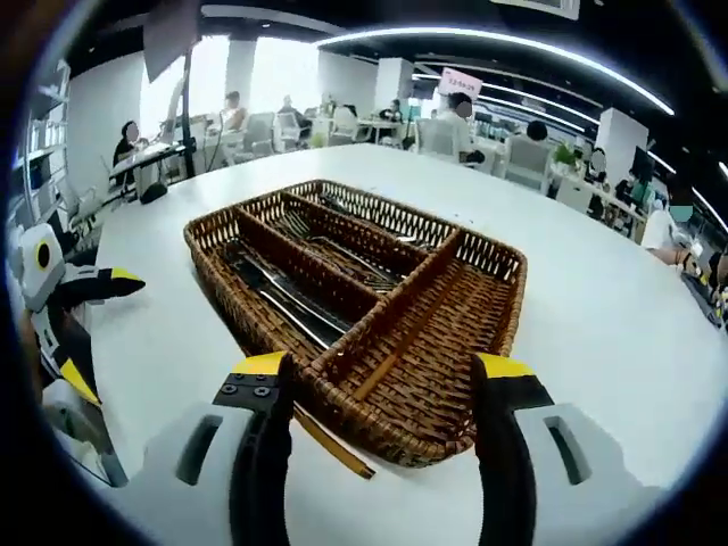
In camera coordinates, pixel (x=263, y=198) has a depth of 0.318 m.
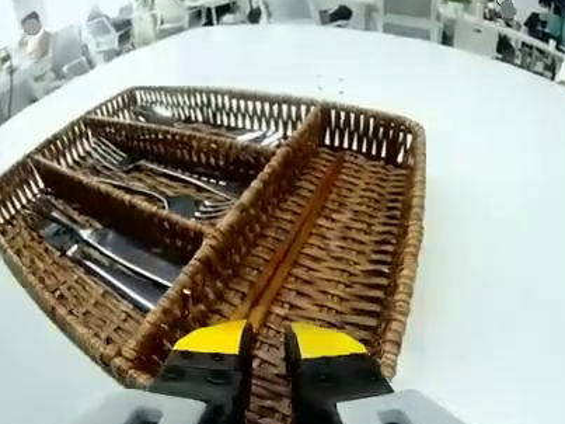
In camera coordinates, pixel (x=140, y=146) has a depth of 0.238 m.
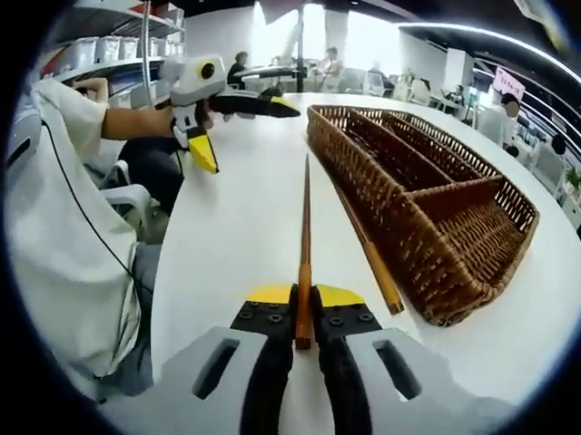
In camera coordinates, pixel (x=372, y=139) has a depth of 0.269 m.
